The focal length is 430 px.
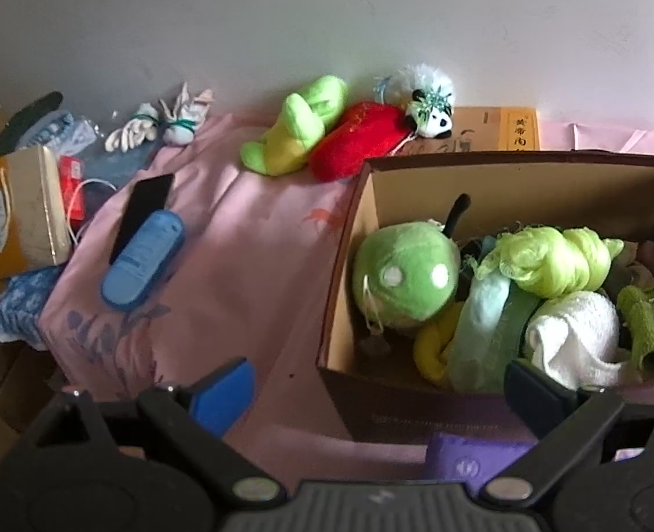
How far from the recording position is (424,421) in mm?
239

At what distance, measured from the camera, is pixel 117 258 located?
546mm

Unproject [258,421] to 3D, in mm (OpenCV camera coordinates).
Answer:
(-58, 127, 337)

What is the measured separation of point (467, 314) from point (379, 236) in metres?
0.082

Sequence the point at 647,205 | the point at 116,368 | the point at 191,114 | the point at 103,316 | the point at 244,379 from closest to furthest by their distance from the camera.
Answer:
the point at 244,379 → the point at 647,205 → the point at 116,368 → the point at 103,316 → the point at 191,114

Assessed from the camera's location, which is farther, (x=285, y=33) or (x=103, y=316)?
(x=285, y=33)

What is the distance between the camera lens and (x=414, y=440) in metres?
0.276

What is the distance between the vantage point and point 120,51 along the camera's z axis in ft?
2.393

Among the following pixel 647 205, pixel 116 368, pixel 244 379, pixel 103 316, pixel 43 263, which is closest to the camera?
pixel 244 379

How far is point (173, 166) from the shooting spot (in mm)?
702

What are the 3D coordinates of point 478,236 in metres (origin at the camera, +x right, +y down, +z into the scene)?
(0.145, -0.028, 0.396)

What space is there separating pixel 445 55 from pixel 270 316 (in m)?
0.441

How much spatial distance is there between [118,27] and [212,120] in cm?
29.4

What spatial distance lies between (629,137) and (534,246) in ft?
1.375

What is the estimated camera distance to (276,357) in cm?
39.4

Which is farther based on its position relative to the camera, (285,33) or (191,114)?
(191,114)

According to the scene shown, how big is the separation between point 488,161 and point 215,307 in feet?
1.009

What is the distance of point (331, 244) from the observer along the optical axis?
1.610ft

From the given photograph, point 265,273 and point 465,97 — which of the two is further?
point 465,97

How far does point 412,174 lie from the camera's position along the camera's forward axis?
0.364 m

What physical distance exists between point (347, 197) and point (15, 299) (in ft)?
1.885

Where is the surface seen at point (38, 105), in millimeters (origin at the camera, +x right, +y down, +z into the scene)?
(-610, -319, 699)

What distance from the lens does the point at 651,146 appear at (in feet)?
1.546
